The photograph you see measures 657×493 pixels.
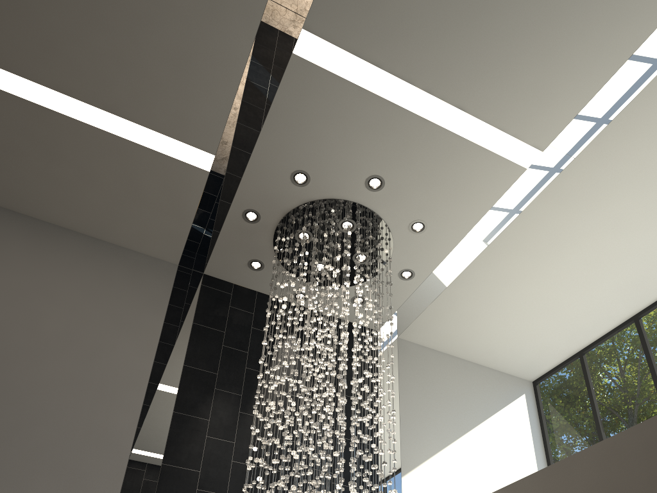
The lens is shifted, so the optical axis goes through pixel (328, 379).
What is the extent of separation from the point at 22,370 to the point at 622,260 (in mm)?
6192

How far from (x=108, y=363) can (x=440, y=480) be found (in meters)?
3.90

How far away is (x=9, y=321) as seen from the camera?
17.1 ft

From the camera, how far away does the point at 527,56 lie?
14.0 ft

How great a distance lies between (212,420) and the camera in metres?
5.64

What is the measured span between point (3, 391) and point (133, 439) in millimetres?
1178

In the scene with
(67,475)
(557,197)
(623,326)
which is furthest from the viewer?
(623,326)

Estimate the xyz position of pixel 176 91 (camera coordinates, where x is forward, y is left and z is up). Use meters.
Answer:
(4.61, 1.27, 2.40)

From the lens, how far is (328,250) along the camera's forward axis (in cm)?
607

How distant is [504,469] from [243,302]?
12.8 ft

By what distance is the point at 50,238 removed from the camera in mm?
5829

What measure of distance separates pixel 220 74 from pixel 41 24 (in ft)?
4.46

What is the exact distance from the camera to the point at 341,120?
188 inches

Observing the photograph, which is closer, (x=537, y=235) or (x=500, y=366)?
(x=537, y=235)

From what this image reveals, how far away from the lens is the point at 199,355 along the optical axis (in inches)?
233

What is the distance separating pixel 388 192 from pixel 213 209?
1787 mm

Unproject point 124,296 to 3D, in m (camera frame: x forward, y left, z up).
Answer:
(5.87, 2.17, 0.88)

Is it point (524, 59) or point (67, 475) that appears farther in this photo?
point (67, 475)

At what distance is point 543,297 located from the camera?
6.57 metres

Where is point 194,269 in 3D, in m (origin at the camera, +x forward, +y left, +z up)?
(6.43, 1.55, 1.28)

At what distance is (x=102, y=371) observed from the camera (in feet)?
17.6

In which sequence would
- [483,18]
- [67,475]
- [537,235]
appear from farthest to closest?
[537,235]
[67,475]
[483,18]
